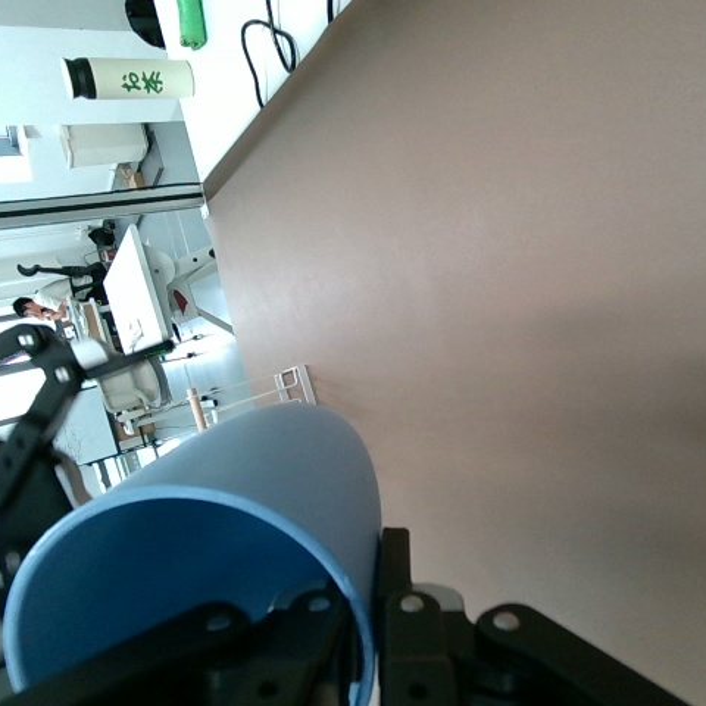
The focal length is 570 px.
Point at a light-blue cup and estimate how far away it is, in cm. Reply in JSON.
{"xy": [259, 511], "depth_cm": 11.5}
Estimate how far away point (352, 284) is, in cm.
73.9
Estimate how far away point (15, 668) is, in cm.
12.5
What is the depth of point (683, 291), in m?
0.365
